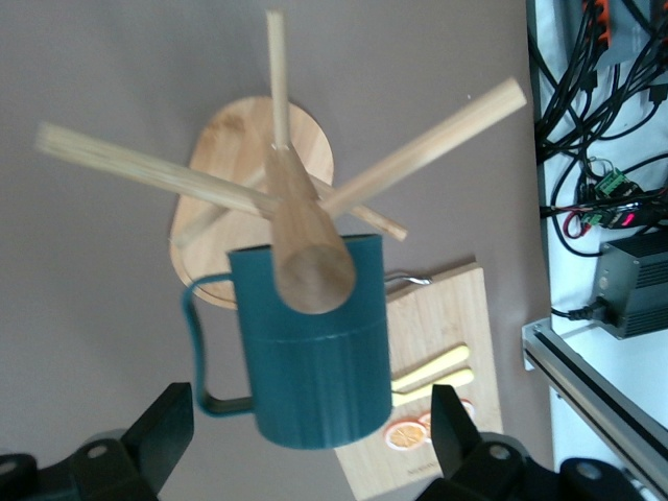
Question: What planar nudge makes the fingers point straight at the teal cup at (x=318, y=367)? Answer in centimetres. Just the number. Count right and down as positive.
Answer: 0.4, -2.1

